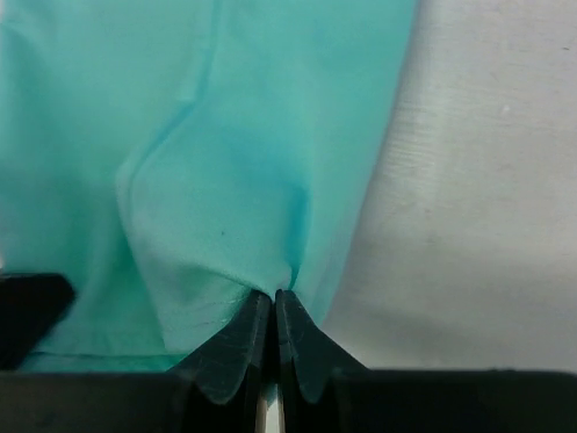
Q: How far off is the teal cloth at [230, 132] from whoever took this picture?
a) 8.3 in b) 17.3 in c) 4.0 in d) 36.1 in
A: a)
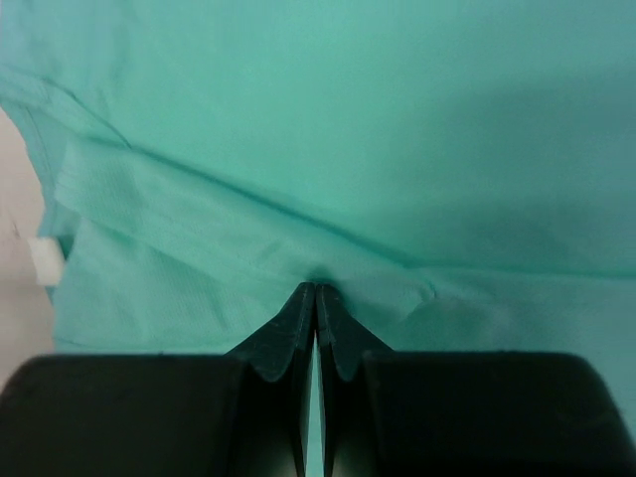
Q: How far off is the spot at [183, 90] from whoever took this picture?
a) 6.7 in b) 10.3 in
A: a)
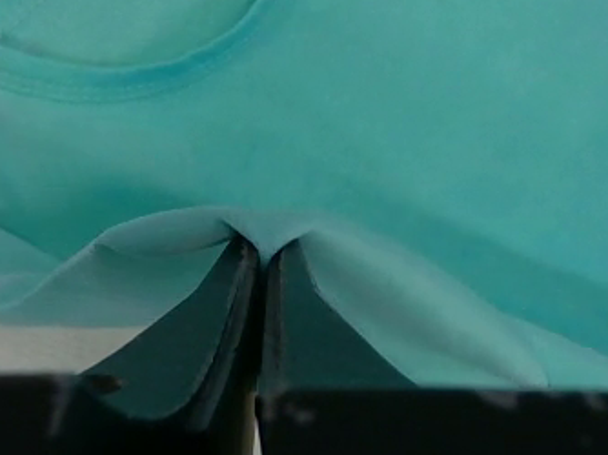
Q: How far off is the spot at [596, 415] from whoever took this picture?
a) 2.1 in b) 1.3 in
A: b)
